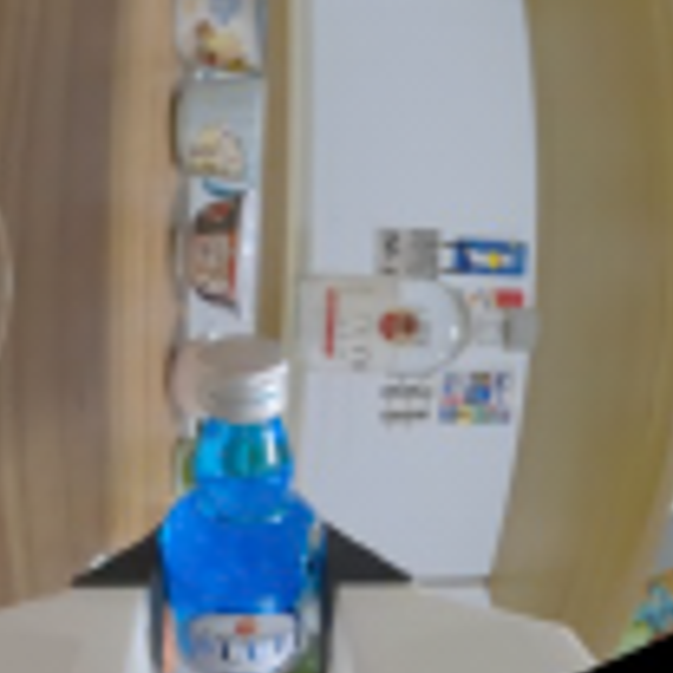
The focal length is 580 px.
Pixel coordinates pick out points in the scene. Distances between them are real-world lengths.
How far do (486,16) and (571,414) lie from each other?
207.7cm

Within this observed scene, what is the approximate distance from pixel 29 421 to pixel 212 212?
0.34 metres

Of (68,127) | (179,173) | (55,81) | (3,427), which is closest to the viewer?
(3,427)

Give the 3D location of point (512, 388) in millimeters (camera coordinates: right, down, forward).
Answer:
(688, 215, 2140)

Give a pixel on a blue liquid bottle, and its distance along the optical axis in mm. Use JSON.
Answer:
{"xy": [238, 539], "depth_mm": 97}

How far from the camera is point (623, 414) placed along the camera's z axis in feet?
0.82

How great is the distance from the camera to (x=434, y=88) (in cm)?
194.7

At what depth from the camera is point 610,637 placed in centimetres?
21.9

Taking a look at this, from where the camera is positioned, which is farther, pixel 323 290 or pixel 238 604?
pixel 323 290

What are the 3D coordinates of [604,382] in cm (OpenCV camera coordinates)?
(14.0, 2.7, 27.4)

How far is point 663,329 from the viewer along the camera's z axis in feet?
0.71

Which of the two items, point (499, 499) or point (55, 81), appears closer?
point (55, 81)

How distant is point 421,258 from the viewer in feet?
6.72

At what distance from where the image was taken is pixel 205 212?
0.59 metres

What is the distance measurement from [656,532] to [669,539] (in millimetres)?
2528

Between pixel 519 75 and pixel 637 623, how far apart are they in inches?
83.62

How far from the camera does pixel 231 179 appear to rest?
1.965 ft

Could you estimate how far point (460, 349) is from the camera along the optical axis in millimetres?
218
